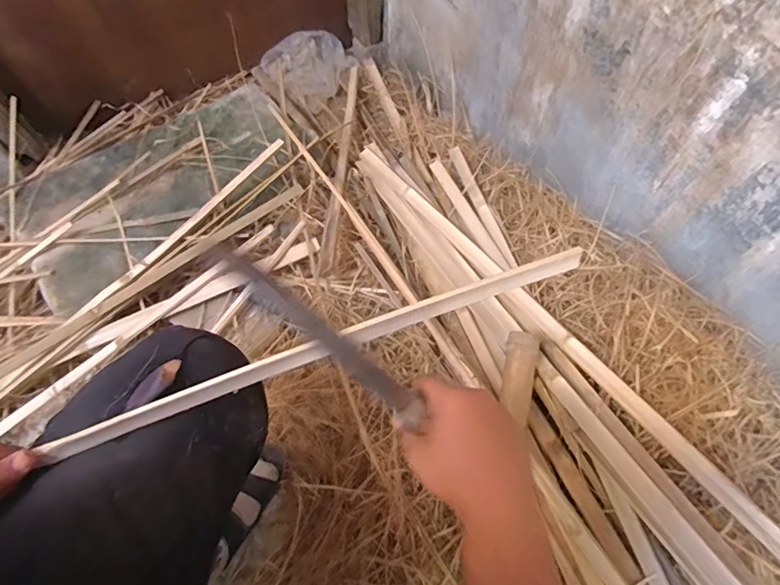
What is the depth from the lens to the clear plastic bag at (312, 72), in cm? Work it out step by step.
Edges: (273, 46), (335, 95)
Real size across the line of sight ~ 20.7 cm
Apparent size = sqrt((335 - 273)**2 + (95 - 46)**2) = 79 px
Focal length ~ 460 px
Distance from the camera = focal length * real size / apparent size = 460 * 20.7 / 79 = 120.5 cm
